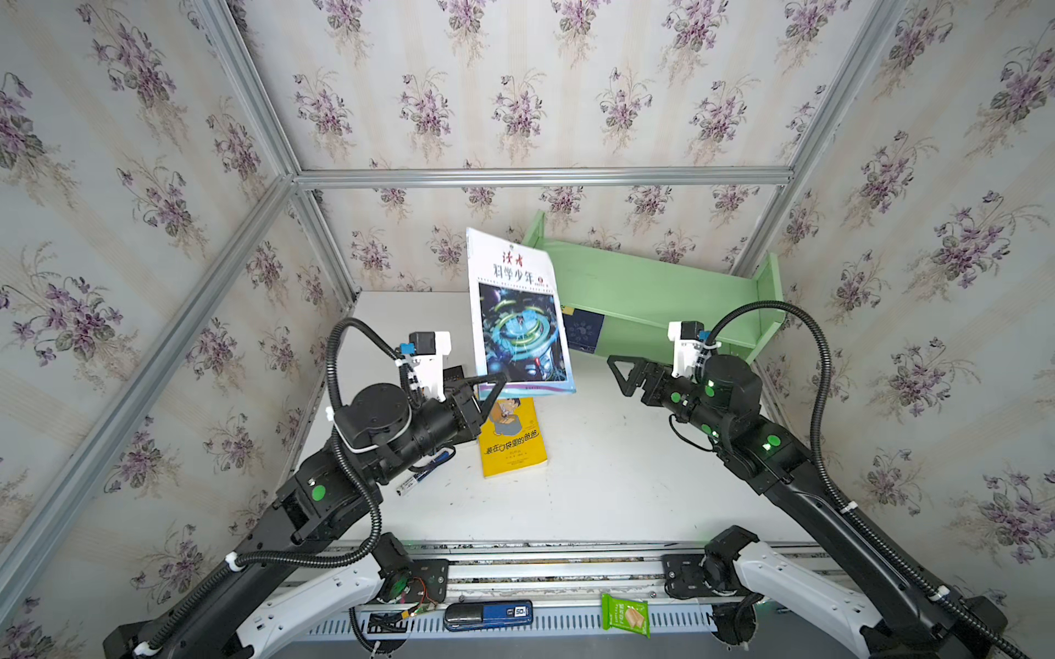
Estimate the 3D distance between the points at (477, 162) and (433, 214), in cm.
19.5
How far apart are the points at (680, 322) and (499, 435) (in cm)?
49.2
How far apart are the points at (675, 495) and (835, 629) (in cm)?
36.0
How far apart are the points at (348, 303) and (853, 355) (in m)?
1.325
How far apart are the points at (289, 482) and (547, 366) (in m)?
0.375
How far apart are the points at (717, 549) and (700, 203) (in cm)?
83.7
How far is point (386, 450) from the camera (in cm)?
42.2
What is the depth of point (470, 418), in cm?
49.9
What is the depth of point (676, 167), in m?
1.014
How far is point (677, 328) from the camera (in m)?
0.641
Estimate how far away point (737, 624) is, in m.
0.726
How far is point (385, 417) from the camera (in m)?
0.406
